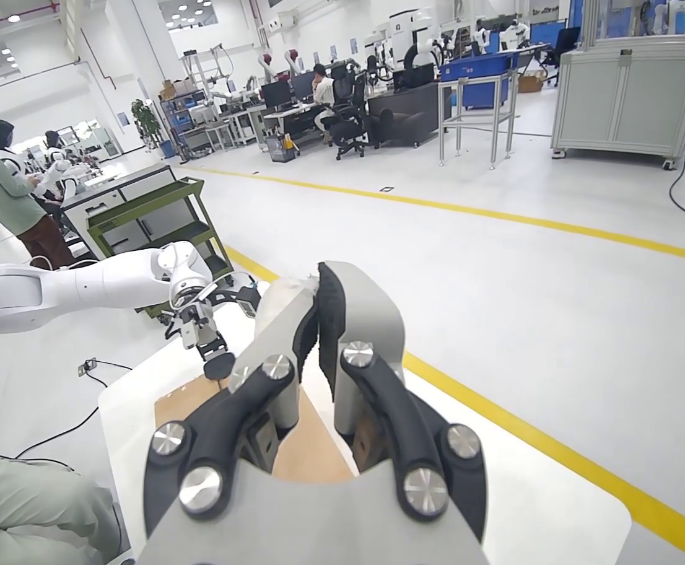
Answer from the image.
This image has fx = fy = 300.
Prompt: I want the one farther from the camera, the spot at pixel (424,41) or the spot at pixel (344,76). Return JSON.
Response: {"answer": "spot at pixel (344,76)"}

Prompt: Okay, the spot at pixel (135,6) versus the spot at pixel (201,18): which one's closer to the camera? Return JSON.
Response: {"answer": "spot at pixel (135,6)"}

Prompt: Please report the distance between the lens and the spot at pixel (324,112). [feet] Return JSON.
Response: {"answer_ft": 14.8}

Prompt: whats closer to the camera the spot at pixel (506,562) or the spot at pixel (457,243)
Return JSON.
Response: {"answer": "spot at pixel (506,562)"}

